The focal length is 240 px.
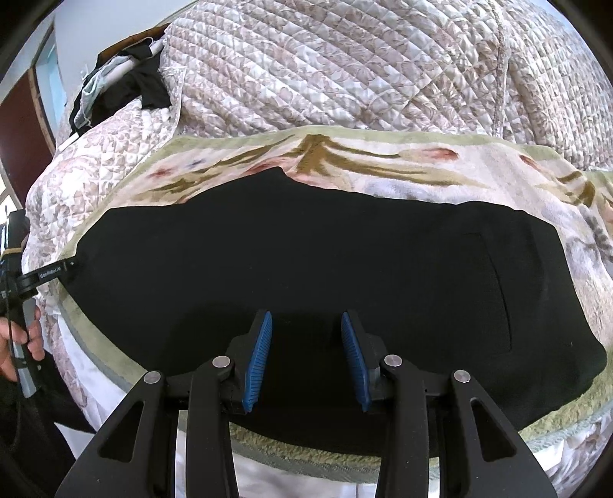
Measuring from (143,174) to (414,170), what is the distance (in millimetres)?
490

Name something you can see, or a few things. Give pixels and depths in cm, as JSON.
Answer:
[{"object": "quilted bedspread", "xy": [345, 77], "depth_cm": 36.9}, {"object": "fleecy green-bordered floral blanket", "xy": [383, 168], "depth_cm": 27.4}]

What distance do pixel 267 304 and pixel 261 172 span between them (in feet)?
0.570

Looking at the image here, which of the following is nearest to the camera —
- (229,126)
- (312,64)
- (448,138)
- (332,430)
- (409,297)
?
(332,430)

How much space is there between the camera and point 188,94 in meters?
0.439

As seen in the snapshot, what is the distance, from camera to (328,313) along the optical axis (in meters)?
0.131

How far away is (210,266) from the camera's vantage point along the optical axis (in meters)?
0.167

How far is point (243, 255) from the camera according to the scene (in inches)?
6.69

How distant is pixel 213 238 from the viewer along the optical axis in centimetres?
19.0

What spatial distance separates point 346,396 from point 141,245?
23.5 centimetres

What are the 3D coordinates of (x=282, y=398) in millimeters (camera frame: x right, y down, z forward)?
(-11, 71, 103)

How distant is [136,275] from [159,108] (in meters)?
0.557

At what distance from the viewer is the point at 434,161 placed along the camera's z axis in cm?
27.1

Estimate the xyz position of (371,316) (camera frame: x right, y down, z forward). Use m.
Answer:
(0.037, 0.033, 0.124)

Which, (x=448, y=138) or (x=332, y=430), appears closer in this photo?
(x=332, y=430)

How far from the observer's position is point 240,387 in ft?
0.215

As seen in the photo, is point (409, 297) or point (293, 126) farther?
point (293, 126)

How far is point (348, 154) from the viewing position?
1.036 ft
